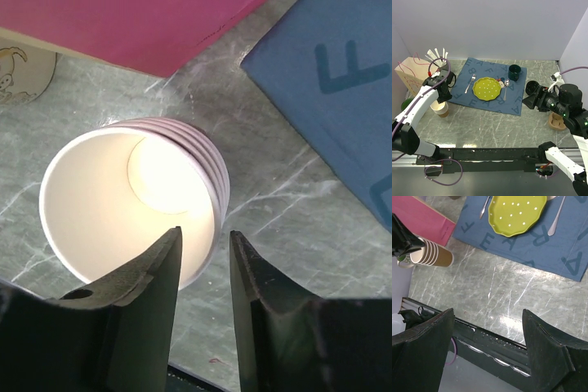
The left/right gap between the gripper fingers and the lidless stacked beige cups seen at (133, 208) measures 5.3 cm left.
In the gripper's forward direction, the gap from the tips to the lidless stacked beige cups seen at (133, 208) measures 5.2 cm.
